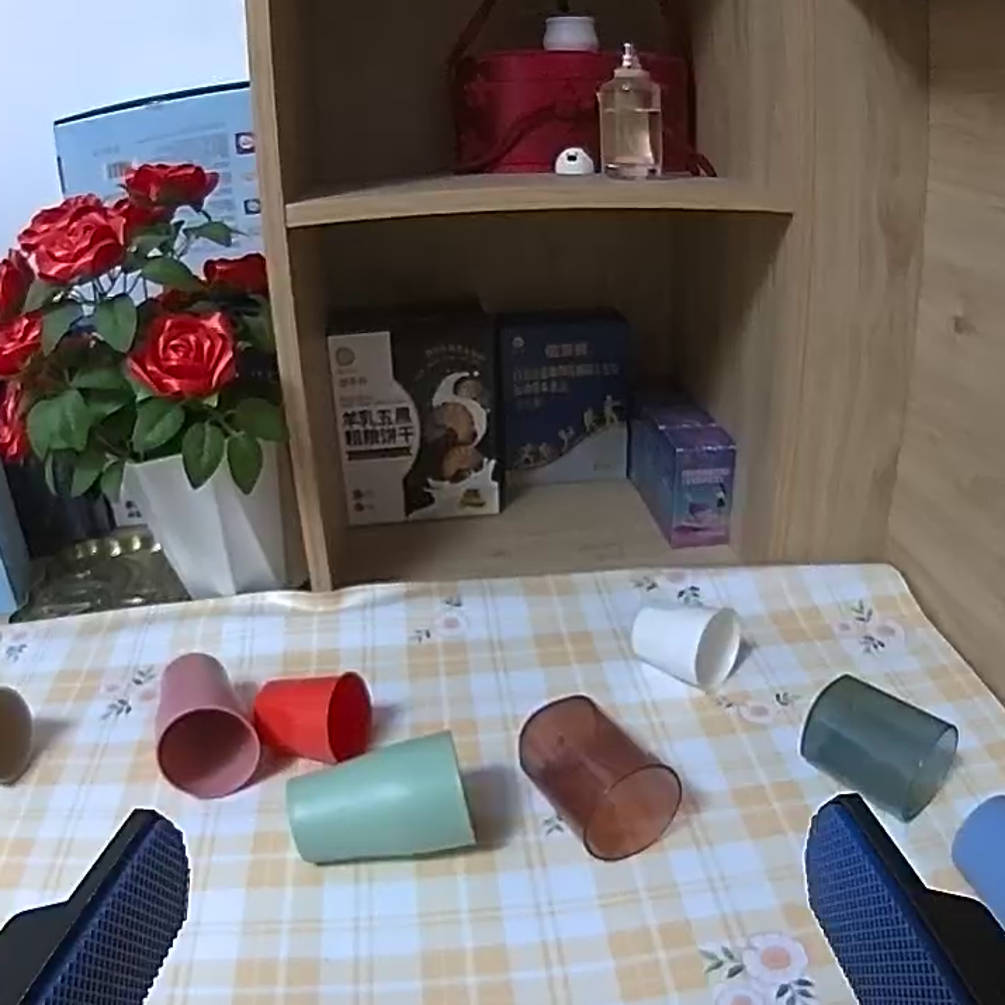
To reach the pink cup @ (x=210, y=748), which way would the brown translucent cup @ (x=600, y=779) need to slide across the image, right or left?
Left.
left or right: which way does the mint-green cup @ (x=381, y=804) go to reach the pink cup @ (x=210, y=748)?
Left.
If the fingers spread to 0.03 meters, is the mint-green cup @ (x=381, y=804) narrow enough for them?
Nope.
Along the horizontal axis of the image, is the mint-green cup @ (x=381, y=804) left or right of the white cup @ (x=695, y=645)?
Left.
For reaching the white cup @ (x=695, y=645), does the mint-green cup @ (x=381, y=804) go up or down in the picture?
Up.
